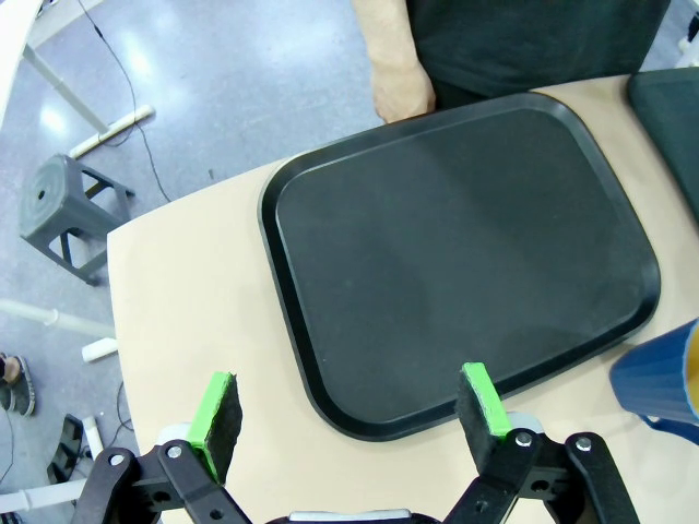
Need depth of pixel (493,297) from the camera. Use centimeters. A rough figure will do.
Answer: 32 cm
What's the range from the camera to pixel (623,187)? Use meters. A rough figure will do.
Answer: 0.34 m
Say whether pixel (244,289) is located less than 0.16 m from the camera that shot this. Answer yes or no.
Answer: no
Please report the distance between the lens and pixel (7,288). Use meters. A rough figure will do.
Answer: 1.39 m
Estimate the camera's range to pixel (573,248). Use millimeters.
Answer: 322 mm
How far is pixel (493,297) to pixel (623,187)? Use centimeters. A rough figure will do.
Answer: 20 cm
